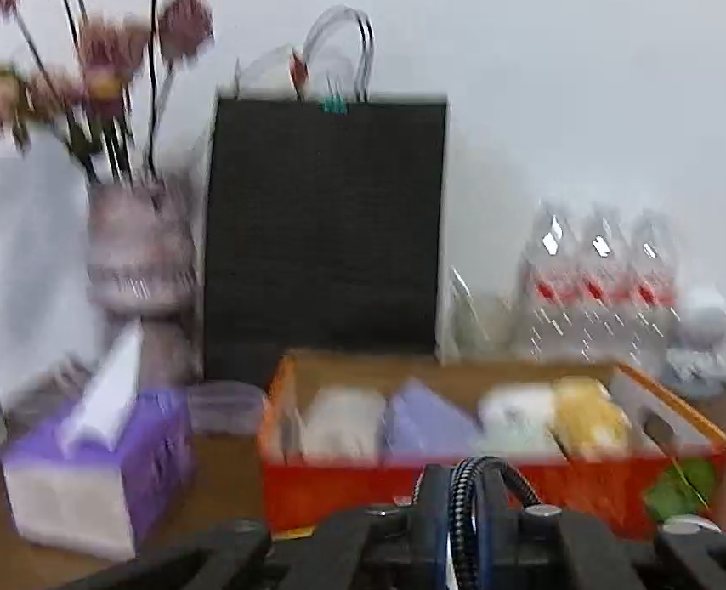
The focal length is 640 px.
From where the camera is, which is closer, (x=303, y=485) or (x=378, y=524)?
(x=378, y=524)

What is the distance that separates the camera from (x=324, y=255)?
0.655 m

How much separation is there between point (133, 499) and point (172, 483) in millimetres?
68

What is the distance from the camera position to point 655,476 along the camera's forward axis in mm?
384

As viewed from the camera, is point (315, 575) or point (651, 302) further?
point (651, 302)

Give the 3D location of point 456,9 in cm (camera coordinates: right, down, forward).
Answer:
(10.3, -34.6, 70.9)

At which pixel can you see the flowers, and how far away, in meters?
[114,48], 0.531 meters

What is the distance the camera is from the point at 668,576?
0.255 feet

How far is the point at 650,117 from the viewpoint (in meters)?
0.717

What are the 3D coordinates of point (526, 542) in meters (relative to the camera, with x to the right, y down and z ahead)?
(0.026, 0.040, 0.095)

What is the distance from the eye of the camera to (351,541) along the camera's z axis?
0.290 ft

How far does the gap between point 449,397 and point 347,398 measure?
0.102 meters

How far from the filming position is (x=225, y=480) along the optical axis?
1.620 feet

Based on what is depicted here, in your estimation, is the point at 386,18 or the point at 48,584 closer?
the point at 48,584

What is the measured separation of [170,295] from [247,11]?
354 millimetres

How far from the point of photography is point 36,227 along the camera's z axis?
78.5cm

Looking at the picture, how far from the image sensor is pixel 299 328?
66.5 centimetres

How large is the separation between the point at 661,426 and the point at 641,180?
14.34 inches
